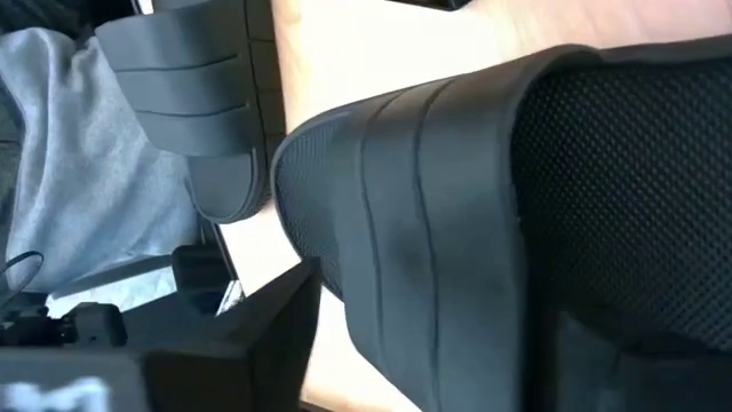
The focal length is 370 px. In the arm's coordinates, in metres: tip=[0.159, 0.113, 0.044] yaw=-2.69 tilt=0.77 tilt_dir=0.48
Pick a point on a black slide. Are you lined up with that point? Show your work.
Black slide: pixel (191, 53)
Where the gripper would land if it went straight down: (494, 217)
Gap right in the image ≈ -0.143 m
Gap up in the image ≈ 0.061 m
Image right, in the arm's axes = (cos(yaw), sin(yaw)) = (cos(-2.69), sin(-2.69)) = (-0.900, -0.436)
Image up, in the arm's axes = (-sin(yaw), cos(yaw)) = (0.436, -0.900)
Move = gap right × image right + gap up × image up = -0.143 × (-0.900, -0.436) + 0.061 × (0.436, -0.900) = (0.155, 0.007) m
New position = tip + move = (0.159, 0.113) + (0.155, 0.007) = (0.314, 0.120) m
Length of the move = √(0.155² + 0.007²) = 0.155 m
Lined up (within 0.02 m)? 0.155 ≥ 0.02, so no
